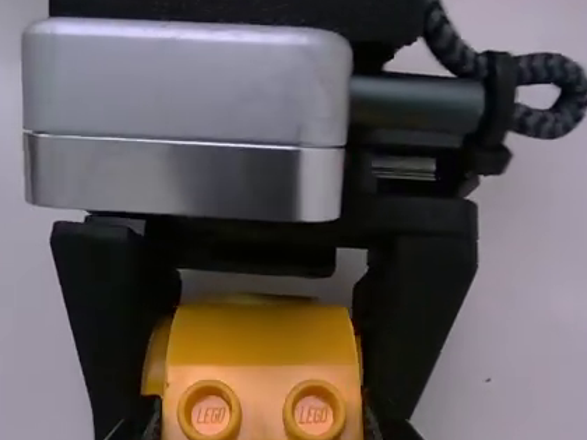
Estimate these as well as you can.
**Calculate the distance from the point at (90,145) to the point at (582,264).
(A) 39.8cm
(B) 19.8cm
(C) 80.0cm**
B

**Determine whether the point at (488,435) is positioned farther from the camera than the point at (281,330).
(A) No
(B) Yes**
B

**Depth estimate for the point at (582,264), please.
(A) 226.0cm
(B) 103.0cm
(C) 46.9cm
(D) 21.4cm**
D

**Could you tell me how far apart the point at (236,352) and the point at (281,330) really are?**
0.9cm

**I need the actual distance from the point at (317,391) to the point at (488,435), not the on-screen one.
(A) 6.7cm
(B) 10.2cm**
B

**Please report the distance between the lens and the point at (317,391).
(A) 39.5cm
(B) 8.9cm
(C) 18.8cm
(D) 4.2cm**
B

